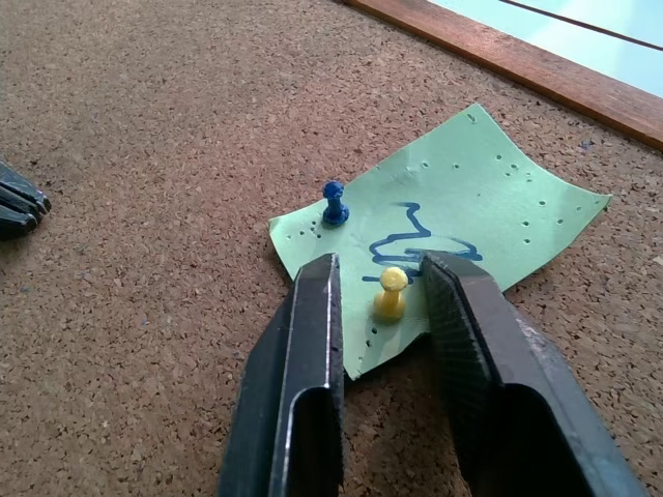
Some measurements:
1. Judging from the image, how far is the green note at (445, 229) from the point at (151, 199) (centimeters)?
9.0 centimeters
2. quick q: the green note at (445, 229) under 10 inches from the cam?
yes
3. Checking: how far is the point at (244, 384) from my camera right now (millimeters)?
61 millimeters
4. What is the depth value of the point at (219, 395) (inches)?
3.7 inches
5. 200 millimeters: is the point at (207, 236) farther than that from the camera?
no
